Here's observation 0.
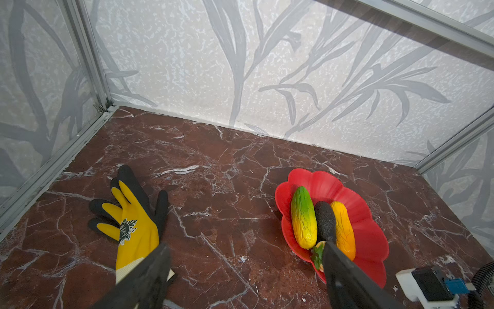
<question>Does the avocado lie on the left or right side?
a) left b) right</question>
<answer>b)</answer>
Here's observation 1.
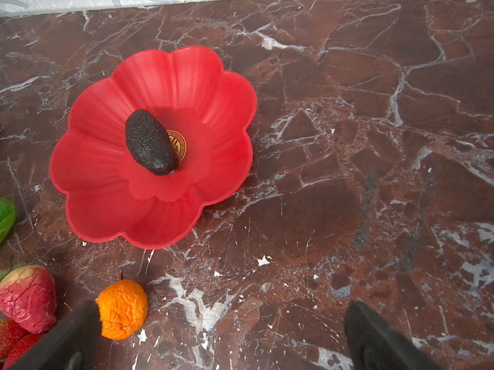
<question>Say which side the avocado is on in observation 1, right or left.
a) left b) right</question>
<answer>a)</answer>
